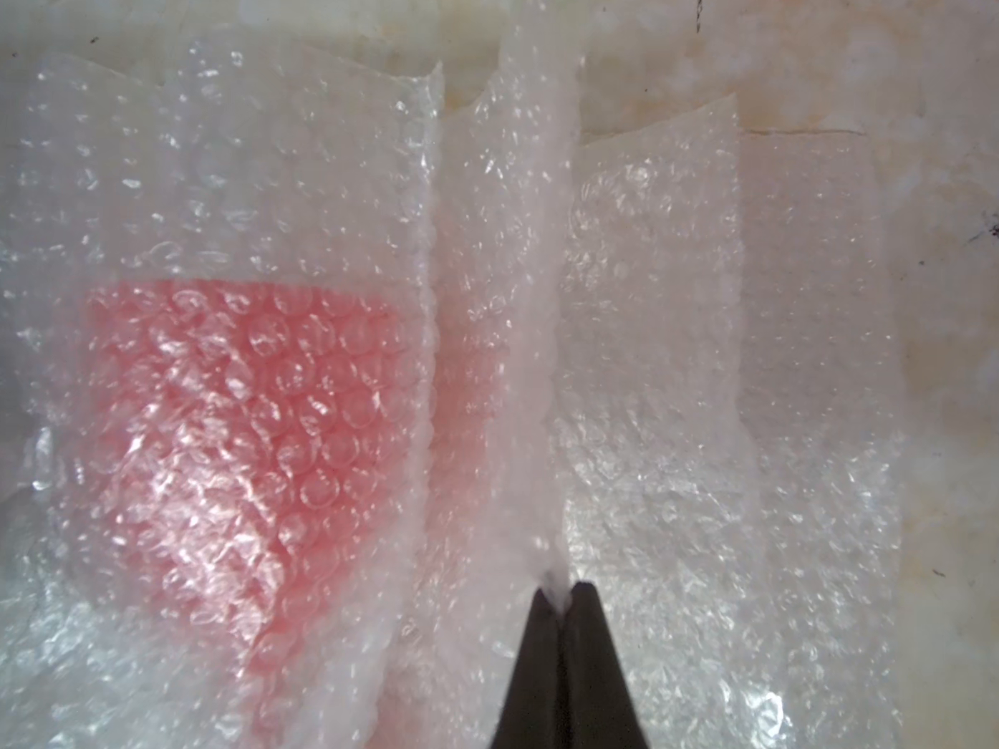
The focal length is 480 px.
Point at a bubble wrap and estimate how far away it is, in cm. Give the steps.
Position in the image: (821, 359)
Edge pixels: (760, 462), (894, 460)
Apparent size = √((894 − 760)² + (462 − 460)²) = 134 px
Real size ≈ 5.7 cm
Depth = focal length × real size / apparent size = 480 × 5.7 / 134 = 20.4 cm
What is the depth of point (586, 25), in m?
0.224
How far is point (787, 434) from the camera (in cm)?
20.5
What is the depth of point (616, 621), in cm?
19.0
